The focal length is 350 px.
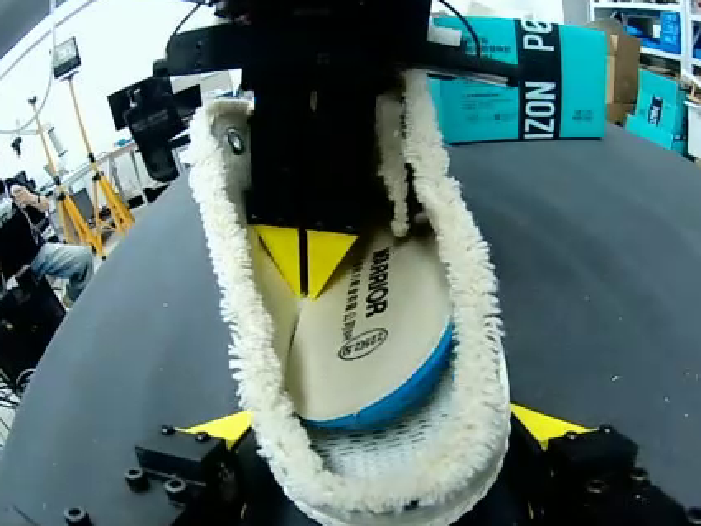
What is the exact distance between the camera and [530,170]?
274 millimetres

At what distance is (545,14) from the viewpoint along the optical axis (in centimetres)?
237.3

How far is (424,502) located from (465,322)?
40 millimetres

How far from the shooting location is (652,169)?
0.844ft

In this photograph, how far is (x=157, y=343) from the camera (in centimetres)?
16.8

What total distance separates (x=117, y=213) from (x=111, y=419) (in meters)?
3.10

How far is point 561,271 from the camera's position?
15.7 cm

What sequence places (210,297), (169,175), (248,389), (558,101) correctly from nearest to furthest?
(248,389) < (210,297) < (558,101) < (169,175)

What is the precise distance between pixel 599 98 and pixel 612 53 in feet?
5.34

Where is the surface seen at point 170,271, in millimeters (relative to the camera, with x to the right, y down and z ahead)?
(-134, 5, 234)

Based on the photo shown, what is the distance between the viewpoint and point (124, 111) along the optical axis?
1.93 metres

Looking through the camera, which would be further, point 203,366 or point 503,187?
point 503,187

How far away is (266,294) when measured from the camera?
11.9 cm

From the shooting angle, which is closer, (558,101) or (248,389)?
(248,389)

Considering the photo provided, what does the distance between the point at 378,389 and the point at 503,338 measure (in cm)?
7.2

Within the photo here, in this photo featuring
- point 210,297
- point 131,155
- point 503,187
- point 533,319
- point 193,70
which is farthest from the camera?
point 131,155

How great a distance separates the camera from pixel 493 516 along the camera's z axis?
0.245 ft

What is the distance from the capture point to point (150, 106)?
1.95 metres

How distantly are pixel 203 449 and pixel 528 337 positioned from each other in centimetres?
12.6

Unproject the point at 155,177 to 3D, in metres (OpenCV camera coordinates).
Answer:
(-1.423, -0.630, 2.187)

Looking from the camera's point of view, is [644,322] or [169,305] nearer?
[644,322]

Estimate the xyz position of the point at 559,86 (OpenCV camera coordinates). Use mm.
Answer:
(236, -210, 311)

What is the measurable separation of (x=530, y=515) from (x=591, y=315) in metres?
0.10
